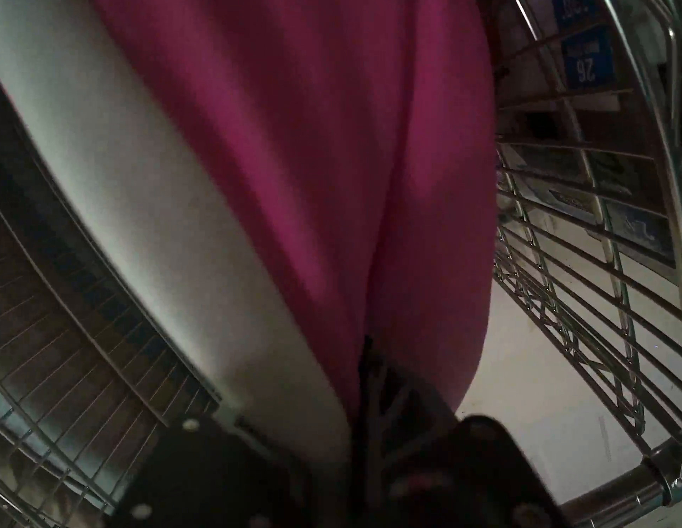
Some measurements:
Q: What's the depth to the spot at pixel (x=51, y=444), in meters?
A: 0.203
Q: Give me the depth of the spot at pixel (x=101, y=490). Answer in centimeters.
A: 22.3
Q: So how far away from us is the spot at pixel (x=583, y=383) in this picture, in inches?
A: 29.2
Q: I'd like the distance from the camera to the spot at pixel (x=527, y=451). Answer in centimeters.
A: 83.4
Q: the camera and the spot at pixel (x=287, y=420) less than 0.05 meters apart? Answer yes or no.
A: No.
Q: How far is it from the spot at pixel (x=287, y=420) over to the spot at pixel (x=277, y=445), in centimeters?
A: 0.6
